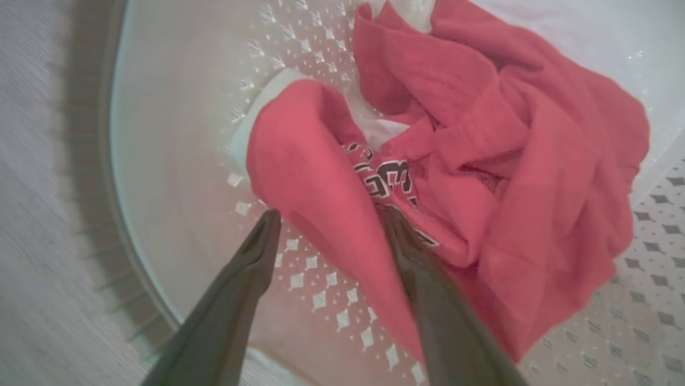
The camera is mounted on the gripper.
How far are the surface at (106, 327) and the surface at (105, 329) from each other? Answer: about 0.6 cm
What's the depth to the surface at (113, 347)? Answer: about 35.6 cm
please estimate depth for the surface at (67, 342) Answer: about 38.5 cm
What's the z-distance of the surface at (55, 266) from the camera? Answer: about 35.3 cm
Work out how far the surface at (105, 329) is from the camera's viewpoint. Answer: about 35.2 cm
